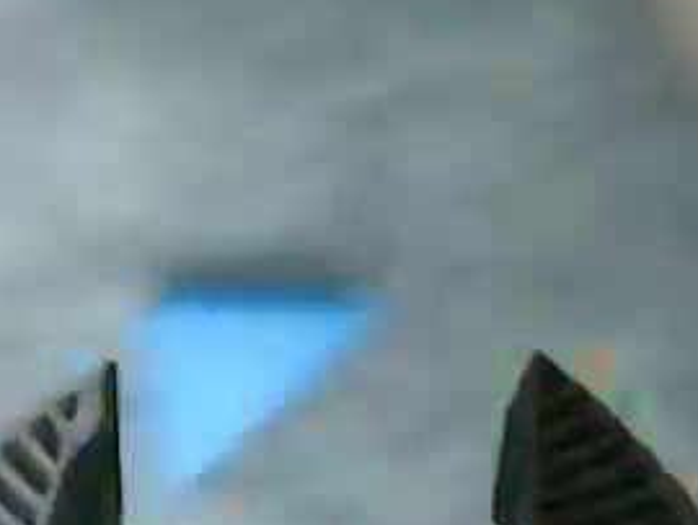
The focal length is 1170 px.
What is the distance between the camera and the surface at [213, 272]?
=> 167 millimetres.
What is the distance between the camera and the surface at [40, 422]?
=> 112 millimetres.
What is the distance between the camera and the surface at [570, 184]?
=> 166 millimetres.
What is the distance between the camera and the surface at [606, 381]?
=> 179 millimetres.
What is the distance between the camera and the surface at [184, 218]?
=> 163 millimetres.
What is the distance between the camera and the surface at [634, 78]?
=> 161 millimetres.
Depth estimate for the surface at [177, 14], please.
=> 152 millimetres.
